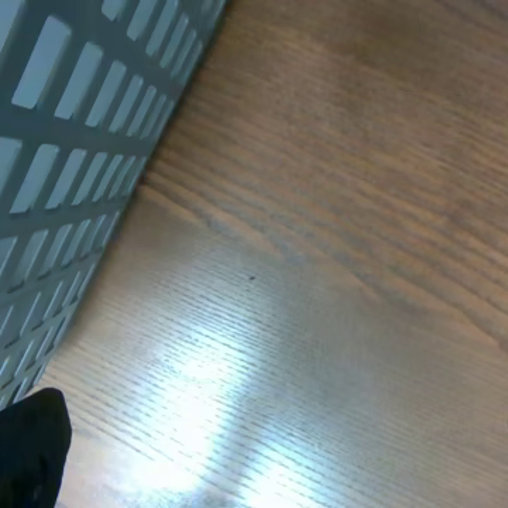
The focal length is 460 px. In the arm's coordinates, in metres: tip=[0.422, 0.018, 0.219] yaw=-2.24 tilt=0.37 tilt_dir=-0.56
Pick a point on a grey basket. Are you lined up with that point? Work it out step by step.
Grey basket: pixel (4, 98)
Where the gripper would land: (296, 274)
Gap right in the image ≈ -0.076 m
Gap up in the image ≈ 0.072 m
Image right, in the arm's axes = (cos(yaw), sin(yaw)) = (cos(-2.24), sin(-2.24)) = (-0.620, -0.784)
Image up, in the arm's axes = (-sin(yaw), cos(yaw)) = (0.784, -0.620)
Move = gap right × image right + gap up × image up = -0.076 × (-0.620, -0.784) + 0.072 × (0.784, -0.620) = (0.104, 0.015) m
Target = tip + move = (0.422, 0.018) + (0.104, 0.015) = (0.526, 0.033) m
Distance to move = √(0.104² + 0.015²) = 0.105 m
Lined up (within 0.02 m)? 0.105 ≥ 0.02, so no
